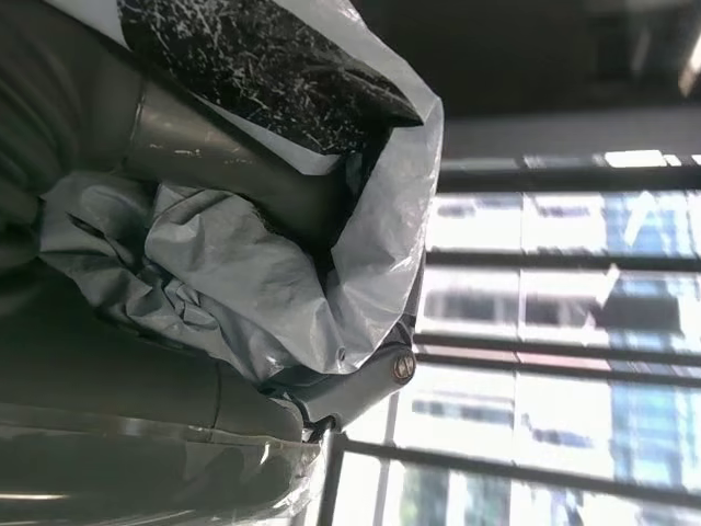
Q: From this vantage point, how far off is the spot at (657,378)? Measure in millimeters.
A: 2460 millimeters
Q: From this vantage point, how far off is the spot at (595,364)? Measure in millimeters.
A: 2615 millimeters
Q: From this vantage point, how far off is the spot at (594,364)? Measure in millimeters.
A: 2619 millimeters
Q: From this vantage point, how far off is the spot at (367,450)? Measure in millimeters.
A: 2944 millimeters
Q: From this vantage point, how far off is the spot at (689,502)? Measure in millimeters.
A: 2186 millimeters
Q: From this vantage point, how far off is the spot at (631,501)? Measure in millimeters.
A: 2279 millimeters
